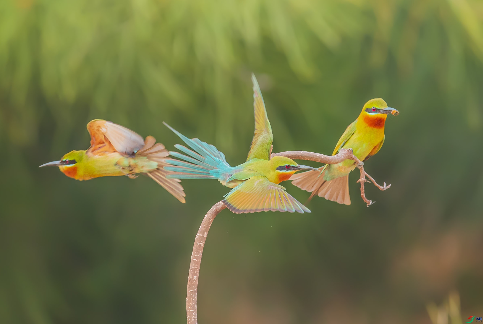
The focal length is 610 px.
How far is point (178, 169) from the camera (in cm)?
98.1
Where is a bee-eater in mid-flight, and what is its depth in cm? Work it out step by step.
Pixel: (247, 174)
Opposite edges: (176, 147), (309, 210)
Size in the image = √((309 − 176)² + (210 − 147)²) = 147 px
Real size ≈ 24.0 cm
Depth = focal length × real size / size in the image = 610 × 24.0 / 147 = 99.6 cm
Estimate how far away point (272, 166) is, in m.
0.993
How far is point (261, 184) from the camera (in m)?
0.968
